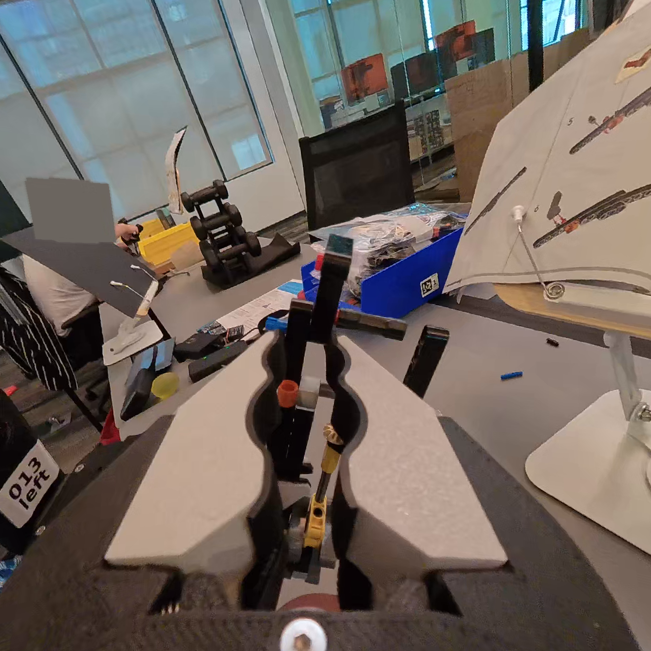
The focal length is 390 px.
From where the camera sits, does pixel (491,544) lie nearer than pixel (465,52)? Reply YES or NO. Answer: YES
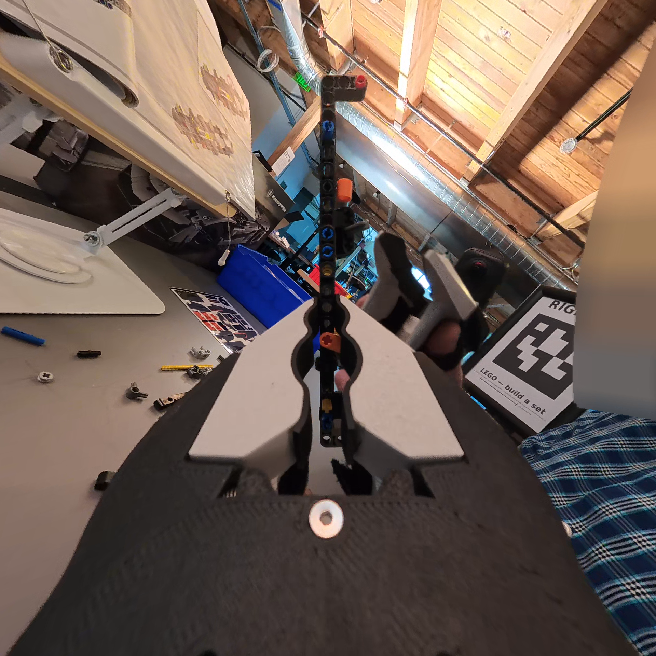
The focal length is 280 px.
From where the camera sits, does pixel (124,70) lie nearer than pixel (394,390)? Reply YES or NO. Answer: NO
